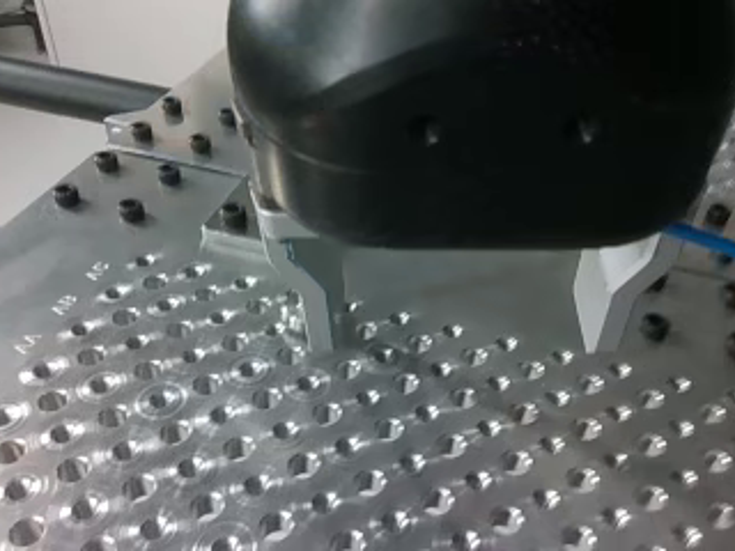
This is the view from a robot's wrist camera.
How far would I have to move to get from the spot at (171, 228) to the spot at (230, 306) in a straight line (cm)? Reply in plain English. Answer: A straight line from the spot at (171, 228) to the spot at (230, 306) would be 5.5 centimetres long.
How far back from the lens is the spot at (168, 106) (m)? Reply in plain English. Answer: The distance between the lens and the spot at (168, 106) is 0.362 metres.
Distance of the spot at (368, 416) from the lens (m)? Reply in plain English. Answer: Relative to the camera, the spot at (368, 416) sits at a depth of 0.219 metres.
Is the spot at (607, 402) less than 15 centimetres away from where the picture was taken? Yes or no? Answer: no
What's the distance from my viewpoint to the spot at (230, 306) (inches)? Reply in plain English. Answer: From the lens, the spot at (230, 306) is about 10.1 inches away.
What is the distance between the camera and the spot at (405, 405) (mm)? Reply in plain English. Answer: The spot at (405, 405) has a depth from the camera of 223 millimetres.
